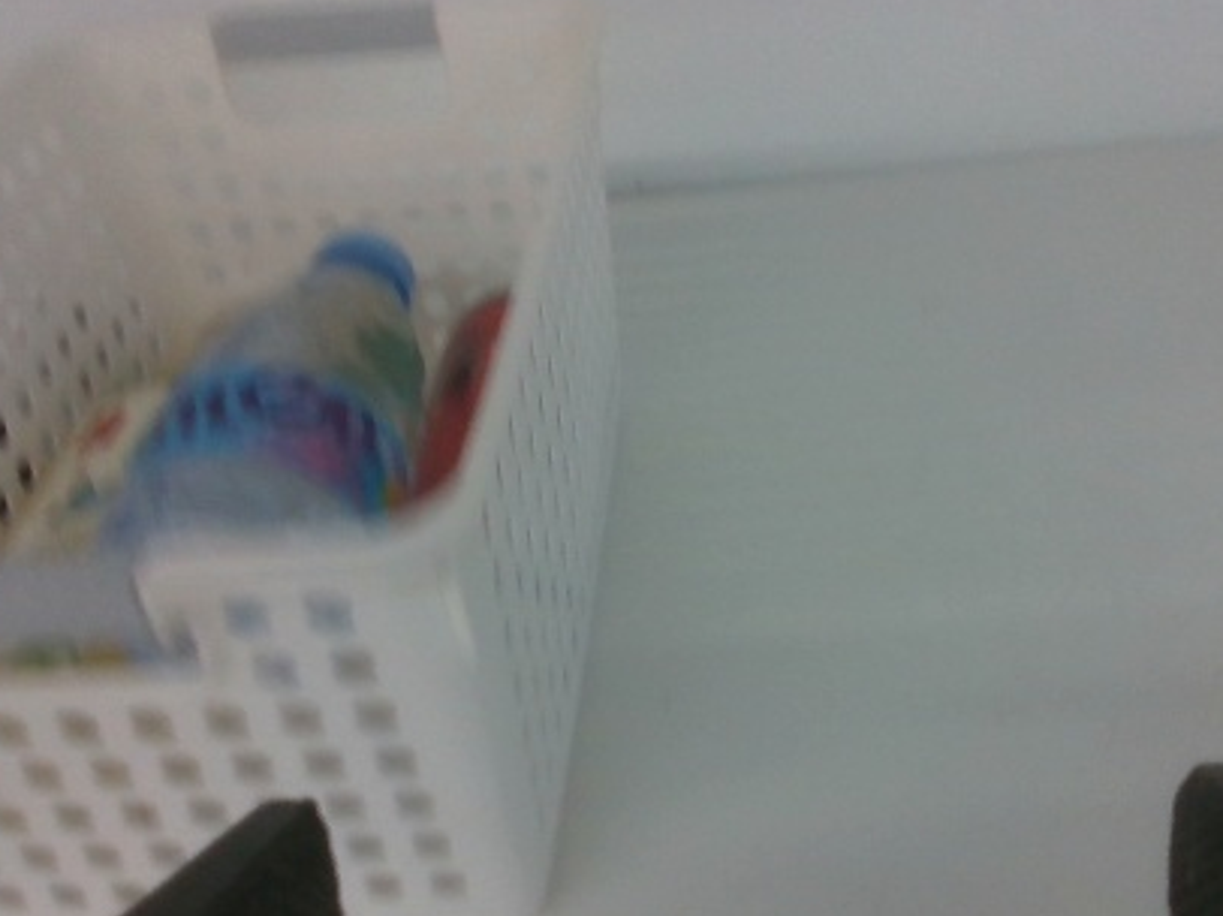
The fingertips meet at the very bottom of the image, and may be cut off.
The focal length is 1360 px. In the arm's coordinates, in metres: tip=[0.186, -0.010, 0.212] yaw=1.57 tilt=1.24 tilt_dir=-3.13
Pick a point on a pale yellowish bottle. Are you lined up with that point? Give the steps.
Pale yellowish bottle: pixel (64, 486)
Where the gripper would land if lowered straight down: below the picture
Gap right in the picture ≈ -0.216 m
Gap up in the picture ≈ 0.266 m
Picture right, in the arm's axes = (cos(yaw), sin(yaw)) = (cos(1.57), sin(1.57)) = (0.001, 1.000)
Picture up, in the arm's axes = (-sin(yaw), cos(yaw)) = (-1.000, 0.001)
Move = gap right × picture right + gap up × picture up = -0.216 × (0.001, 1.000) + 0.266 × (-1.000, 0.001) = (-0.266, -0.216) m
Goal = tip + move = (0.186, -0.010) + (-0.266, -0.216) = (-0.080, -0.226) m
Distance to move = √((-0.266)² + (-0.216)²) = 0.343 m
Lined up (within 0.02 m)? 0.343 ≥ 0.02, so no
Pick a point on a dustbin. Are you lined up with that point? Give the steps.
Dustbin: pixel (531, 558)
Where the gripper would land if lowered straight down: below the picture
Gap right in the picture ≈ -0.057 m
Gap up in the picture ≈ 0.178 m
Picture right, in the arm's axes = (cos(yaw), sin(yaw)) = (cos(1.57), sin(1.57)) = (0.001, 1.000)
Picture up, in the arm's axes = (-sin(yaw), cos(yaw)) = (-1.000, 0.001)
Move = gap right × picture right + gap up × picture up = -0.057 × (0.001, 1.000) + 0.178 × (-1.000, 0.001) = (-0.178, -0.057) m
Goal = tip + move = (0.186, -0.010) + (-0.178, -0.057) = (0.008, -0.067) m
Distance to move = √((-0.178)² + (-0.057)²) = 0.187 m
Lined up (within 0.02 m)? 0.187 ≥ 0.02, so no
